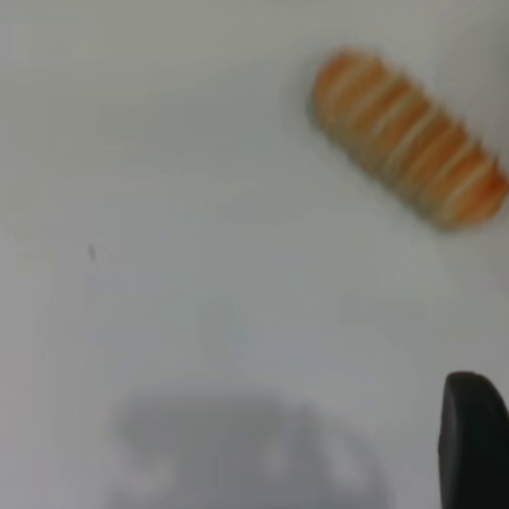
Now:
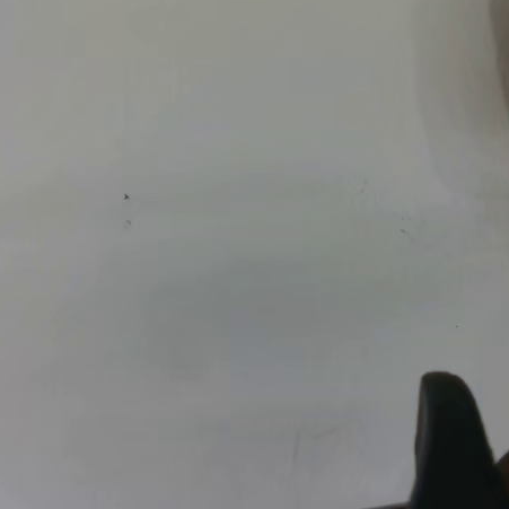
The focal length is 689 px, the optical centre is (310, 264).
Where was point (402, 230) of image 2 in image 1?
[394, 323]
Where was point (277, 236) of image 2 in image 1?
[258, 316]
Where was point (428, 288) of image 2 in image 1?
[412, 394]
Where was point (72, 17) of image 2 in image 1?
[46, 6]
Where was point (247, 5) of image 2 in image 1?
[254, 14]
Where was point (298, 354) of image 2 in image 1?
[266, 457]
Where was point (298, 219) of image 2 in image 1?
[283, 298]
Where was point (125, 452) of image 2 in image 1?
out of view
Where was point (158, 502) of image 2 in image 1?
out of view
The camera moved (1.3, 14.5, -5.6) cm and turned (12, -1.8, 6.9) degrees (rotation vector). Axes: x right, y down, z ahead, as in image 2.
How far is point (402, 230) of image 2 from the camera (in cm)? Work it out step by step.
Same point in image 1: (394, 323)
Lens distortion: small
Corrected for the turn = (394, 323) rotated by (-12, 1.8, -6.9) degrees = (436, 461)
Disparity in y = 461 − 230 = 231 px
Pixels from centre = 461 − 264 = 197 px
Depth = (focal length × move down − pixels from centre × move ahead) ÷ disparity = (689 × 14.5 − 197 × (-5.6)) ÷ 231 = (9990.5 − (-1103.2)) ÷ 231 = 11093.7 ÷ 231 = 48.0 cm
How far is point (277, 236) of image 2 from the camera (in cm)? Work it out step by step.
Same point in image 1: (258, 316)
Lens distortion: small
Corrected for the turn = (258, 316) rotated by (-12, 1.8, -6.9) degrees = (294, 470)
Disparity in y = 470 − 236 = 234 px
Pixels from centre = 470 − 264 = 206 px
Depth = (focal length × move down − pixels from centre × move ahead) ÷ disparity = (689 × 14.5 − 206 × (-5.6)) ÷ 234 = (9990.5 − (-1153.6)) ÷ 234 = 11144.1 ÷ 234 = 47.6 cm
